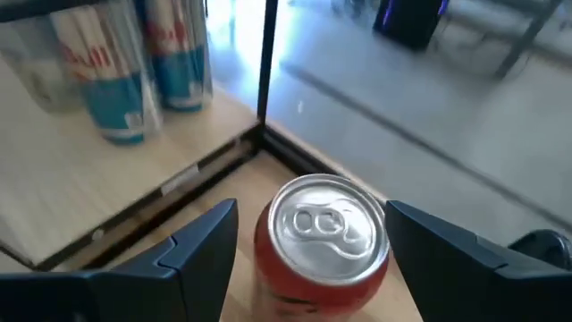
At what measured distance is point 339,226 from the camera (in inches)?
5.09

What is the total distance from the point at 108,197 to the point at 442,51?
9.813 ft

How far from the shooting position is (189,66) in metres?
0.243

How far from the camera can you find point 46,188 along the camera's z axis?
0.683ft

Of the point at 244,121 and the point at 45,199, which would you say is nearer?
the point at 45,199

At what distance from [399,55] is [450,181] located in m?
1.331

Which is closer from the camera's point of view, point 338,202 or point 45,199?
point 338,202

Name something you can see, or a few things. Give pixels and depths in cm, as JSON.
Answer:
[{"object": "silver pull-tab lid", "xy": [323, 241], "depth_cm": 12.5}]

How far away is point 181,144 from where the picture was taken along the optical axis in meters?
0.251

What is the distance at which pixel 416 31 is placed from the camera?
2460 millimetres

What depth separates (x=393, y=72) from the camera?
2.239 metres

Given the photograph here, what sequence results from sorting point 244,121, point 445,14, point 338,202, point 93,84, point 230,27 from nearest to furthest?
point 338,202 → point 93,84 → point 244,121 → point 230,27 → point 445,14

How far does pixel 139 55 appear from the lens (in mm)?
206

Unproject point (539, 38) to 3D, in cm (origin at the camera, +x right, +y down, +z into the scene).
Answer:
(230.5, -115.3, 268.2)

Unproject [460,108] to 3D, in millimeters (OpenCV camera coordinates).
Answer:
(1186, -379, 2027)

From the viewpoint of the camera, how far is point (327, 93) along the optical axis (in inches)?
76.44

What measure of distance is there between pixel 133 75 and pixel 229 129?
0.091 m

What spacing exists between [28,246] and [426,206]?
4.912 feet
